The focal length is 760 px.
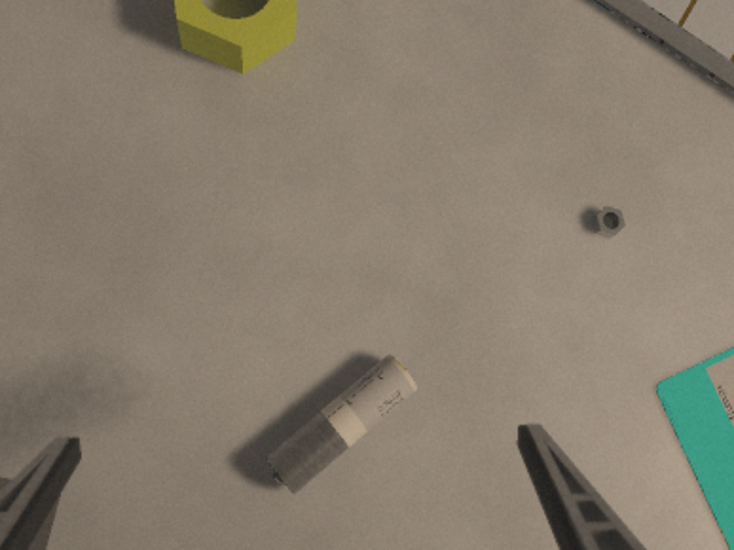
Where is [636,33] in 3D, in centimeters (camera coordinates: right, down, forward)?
(10.3, -9.3, 28.8)

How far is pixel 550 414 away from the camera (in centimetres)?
25.6

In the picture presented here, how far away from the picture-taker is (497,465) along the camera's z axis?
250 millimetres

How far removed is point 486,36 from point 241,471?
0.573 feet

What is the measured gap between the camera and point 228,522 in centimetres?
23.6

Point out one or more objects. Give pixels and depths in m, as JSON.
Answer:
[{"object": "nut", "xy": [613, 217], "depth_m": 0.270}, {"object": "battery", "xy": [340, 423], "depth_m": 0.232}]

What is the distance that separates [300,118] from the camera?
0.263m

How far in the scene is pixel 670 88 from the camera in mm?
286

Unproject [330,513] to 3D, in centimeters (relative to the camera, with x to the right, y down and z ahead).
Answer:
(-1.1, 7.4, 24.0)

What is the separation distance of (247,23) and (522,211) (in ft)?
0.369

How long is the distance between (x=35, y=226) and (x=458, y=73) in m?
0.153

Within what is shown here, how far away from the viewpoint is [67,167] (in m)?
0.248

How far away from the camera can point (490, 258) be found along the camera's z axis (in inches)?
10.36

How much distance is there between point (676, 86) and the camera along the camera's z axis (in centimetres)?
28.6
